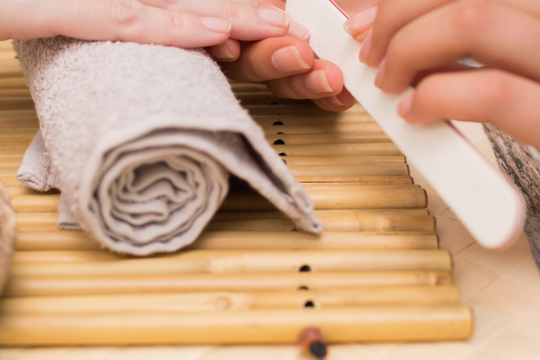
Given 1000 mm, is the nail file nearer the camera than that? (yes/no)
yes
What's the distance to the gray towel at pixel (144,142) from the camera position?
Depth: 428 mm.
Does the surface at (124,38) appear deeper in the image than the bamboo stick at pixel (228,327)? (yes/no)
yes
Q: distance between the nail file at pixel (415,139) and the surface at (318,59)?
96 mm or so.
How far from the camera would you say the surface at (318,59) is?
Close to 534 mm.
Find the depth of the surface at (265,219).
Depth: 481 mm.
